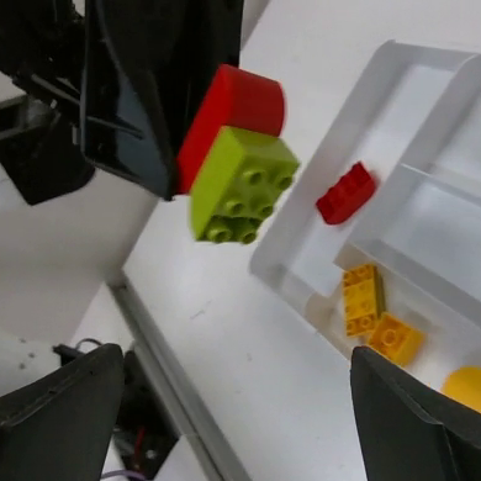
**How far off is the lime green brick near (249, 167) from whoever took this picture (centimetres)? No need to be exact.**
about 19cm

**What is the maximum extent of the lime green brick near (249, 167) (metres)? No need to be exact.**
about 0.05m

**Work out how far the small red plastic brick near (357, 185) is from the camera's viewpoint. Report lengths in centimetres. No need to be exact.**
about 47cm

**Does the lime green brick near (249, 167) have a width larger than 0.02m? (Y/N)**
Y

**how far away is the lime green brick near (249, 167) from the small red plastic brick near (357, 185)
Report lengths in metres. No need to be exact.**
about 0.30m

